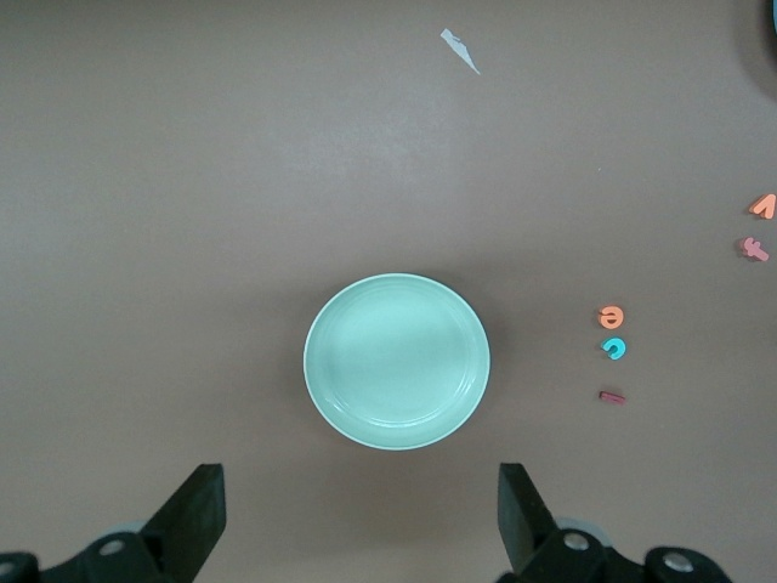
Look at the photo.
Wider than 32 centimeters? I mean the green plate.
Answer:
No.
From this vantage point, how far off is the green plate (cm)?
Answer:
~52.0 centimeters.
